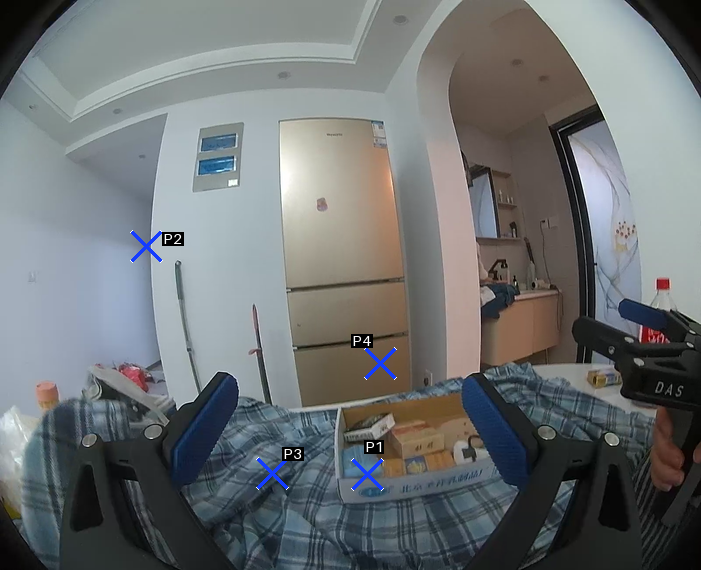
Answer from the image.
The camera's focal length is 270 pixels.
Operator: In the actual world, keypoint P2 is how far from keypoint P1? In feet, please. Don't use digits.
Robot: thirteen feet
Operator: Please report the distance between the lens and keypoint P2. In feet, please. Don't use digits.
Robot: nine feet
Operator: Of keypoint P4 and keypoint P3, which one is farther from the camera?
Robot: keypoint P4
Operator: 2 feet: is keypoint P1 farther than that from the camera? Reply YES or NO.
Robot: NO
